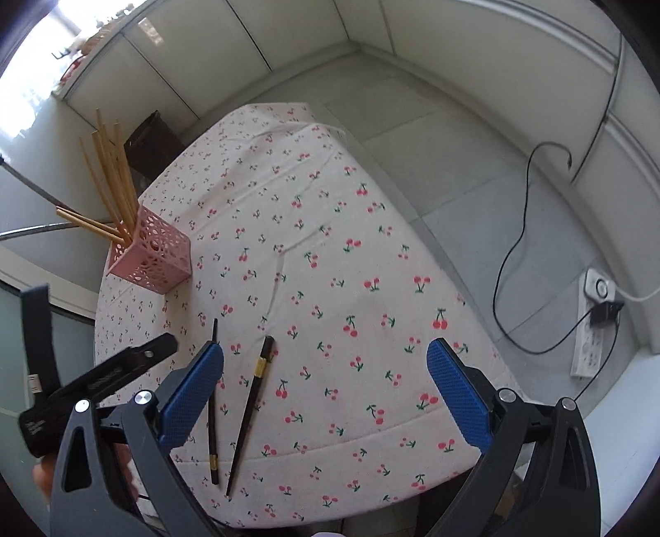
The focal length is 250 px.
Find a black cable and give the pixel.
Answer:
(509, 253)

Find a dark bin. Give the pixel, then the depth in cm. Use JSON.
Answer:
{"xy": [151, 145], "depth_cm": 69.8}

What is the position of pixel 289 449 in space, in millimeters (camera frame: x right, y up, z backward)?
(-32, -159, -189)

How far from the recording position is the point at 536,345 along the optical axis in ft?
1.110

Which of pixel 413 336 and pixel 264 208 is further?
pixel 264 208

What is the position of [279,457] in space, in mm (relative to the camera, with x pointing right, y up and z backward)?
(-42, -171, -188)

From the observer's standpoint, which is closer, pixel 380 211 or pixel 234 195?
pixel 380 211

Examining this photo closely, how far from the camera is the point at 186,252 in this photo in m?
0.311

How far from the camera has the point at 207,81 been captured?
780mm

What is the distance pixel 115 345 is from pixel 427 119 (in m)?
0.923

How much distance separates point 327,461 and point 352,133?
757mm

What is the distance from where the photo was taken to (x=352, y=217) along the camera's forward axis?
24.9cm

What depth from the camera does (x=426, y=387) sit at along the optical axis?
174mm

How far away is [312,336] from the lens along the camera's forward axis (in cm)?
22.1

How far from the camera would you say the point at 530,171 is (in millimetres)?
440

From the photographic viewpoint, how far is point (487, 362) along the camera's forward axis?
0.532 feet

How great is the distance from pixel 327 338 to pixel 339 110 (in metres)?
0.792

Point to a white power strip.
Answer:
[592, 331]

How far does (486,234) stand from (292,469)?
1.691 ft

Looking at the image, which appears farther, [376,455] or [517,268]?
[517,268]
